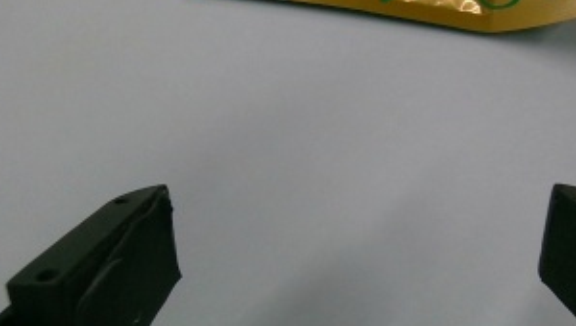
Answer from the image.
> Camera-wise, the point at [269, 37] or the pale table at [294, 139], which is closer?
The pale table at [294, 139] is in front.
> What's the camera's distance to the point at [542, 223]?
Maybe 148 mm.
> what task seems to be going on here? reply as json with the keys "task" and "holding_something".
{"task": "possibly getting ready to pick up the gold packet, though it's not certain", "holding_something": false}
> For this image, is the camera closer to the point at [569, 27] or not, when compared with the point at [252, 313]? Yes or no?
No
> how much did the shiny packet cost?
i can't tell its price from the photo.
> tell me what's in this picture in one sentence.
two dark gripper fingers are open over a plain pale surface, with the edge of a gold packet with green markings showing at the top.
